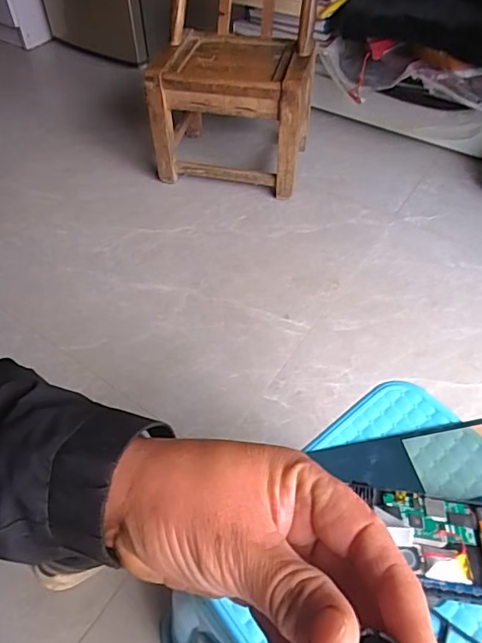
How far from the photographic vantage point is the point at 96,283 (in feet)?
3.848

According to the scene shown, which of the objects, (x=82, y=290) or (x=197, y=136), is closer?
(x=82, y=290)

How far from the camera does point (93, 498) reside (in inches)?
9.27

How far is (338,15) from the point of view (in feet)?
4.274

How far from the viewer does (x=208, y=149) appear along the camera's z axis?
1530 millimetres

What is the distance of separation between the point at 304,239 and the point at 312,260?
0.075m

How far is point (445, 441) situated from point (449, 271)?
81.3 cm

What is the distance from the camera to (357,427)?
0.462m

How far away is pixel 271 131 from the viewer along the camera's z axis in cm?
146.1

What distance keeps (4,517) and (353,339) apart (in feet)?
2.965

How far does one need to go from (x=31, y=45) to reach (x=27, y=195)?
987mm

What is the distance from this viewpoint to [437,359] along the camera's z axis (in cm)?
103.8

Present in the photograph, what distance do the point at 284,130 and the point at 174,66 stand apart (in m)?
0.330

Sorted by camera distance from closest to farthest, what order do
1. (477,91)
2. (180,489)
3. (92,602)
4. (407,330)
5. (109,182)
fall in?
1. (180,489)
2. (92,602)
3. (407,330)
4. (477,91)
5. (109,182)

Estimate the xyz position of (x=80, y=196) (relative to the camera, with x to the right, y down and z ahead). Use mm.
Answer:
(-461, -360, 1378)

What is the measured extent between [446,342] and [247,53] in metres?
0.847

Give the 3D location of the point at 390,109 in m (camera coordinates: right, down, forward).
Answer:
(0.423, -0.602, 1.381)

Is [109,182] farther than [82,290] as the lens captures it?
Yes

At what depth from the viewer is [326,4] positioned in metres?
1.250

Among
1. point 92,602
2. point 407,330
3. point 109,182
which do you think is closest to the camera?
point 92,602

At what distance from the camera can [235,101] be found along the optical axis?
3.789ft

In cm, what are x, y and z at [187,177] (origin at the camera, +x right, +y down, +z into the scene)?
(-15.3, -41.5, 138.0)

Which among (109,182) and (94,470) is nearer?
(94,470)
